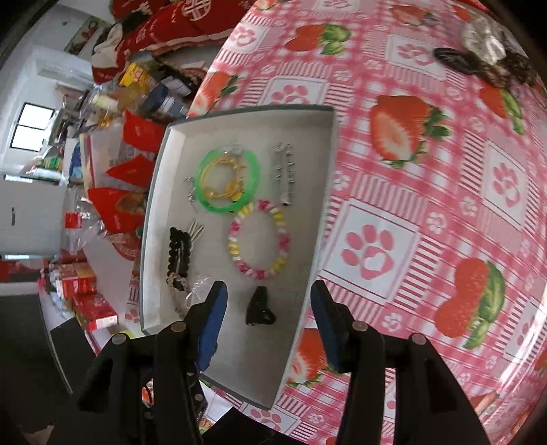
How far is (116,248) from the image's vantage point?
2.336 ft

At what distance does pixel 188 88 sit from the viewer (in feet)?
1.633

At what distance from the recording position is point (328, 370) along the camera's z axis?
6.78 inches

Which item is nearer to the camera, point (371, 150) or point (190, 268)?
point (371, 150)

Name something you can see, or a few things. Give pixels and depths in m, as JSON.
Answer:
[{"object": "tray", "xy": [321, 219], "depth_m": 0.147}, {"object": "tablecloth", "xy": [427, 205], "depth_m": 0.141}]

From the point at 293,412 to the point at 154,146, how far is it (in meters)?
0.538

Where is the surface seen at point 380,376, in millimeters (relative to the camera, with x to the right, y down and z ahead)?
(35, 45, 48)

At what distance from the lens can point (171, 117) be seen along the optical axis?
0.474m

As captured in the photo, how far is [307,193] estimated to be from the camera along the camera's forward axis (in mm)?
182

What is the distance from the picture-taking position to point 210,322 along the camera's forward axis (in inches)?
3.36

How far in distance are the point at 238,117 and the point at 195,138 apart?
0.271 ft

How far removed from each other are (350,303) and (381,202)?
91mm

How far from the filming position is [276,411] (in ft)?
0.630

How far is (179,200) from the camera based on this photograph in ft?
0.827

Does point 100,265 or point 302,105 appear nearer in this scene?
point 302,105

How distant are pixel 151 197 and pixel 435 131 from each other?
0.326 meters

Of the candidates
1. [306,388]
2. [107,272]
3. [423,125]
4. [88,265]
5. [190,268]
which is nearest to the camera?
[423,125]

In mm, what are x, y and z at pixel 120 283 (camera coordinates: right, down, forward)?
(-1174, 394, 1332)
